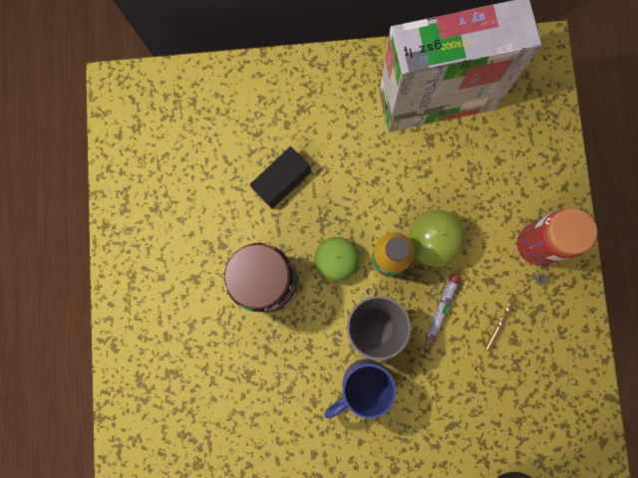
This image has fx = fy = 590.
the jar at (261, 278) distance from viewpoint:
73.7 cm.
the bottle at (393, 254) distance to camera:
74.6 cm.
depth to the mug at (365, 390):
85.5 cm.
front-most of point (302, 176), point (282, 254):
Point (282, 254).
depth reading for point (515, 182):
89.0 cm.
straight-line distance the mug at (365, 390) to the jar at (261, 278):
25.1 cm.
